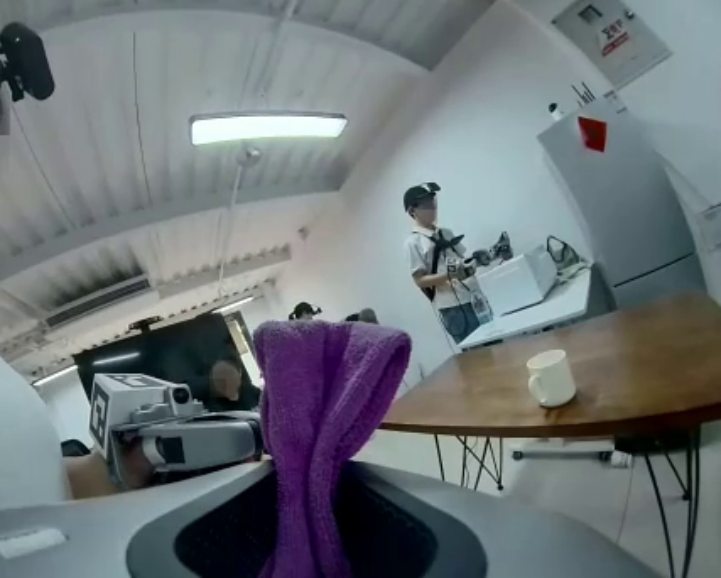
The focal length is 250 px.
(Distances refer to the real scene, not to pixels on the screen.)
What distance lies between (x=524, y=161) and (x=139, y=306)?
450.4cm

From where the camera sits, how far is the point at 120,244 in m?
2.147

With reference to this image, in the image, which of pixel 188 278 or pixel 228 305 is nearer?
pixel 188 278

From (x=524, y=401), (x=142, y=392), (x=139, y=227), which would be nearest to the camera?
(x=142, y=392)

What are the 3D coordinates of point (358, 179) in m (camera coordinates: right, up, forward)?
(0.003, 1.377, 3.223)

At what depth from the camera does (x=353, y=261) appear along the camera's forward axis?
11.969ft

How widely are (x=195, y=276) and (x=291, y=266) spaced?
6.182 ft

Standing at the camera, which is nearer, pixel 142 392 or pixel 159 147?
pixel 142 392

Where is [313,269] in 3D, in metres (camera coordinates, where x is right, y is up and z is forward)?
(-0.817, 0.352, 4.458)

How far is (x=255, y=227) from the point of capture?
360.4cm

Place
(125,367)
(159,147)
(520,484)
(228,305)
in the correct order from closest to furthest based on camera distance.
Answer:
1. (520,484)
2. (125,367)
3. (159,147)
4. (228,305)

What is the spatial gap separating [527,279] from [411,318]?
1.889 meters

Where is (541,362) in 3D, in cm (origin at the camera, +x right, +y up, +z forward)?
(39.9, -14.2, 49.8)

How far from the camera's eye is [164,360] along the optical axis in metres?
1.559

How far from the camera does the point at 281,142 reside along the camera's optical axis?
8.005 ft

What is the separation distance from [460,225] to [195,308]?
4.917 metres

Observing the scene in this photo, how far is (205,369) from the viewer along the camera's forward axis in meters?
1.759

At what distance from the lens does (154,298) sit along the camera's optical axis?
2808 mm

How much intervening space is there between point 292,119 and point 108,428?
2.071 meters

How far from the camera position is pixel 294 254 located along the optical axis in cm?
483.2

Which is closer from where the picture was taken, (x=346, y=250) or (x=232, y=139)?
(x=232, y=139)

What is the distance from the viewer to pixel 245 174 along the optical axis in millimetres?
2560

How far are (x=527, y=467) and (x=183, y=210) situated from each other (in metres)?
3.412
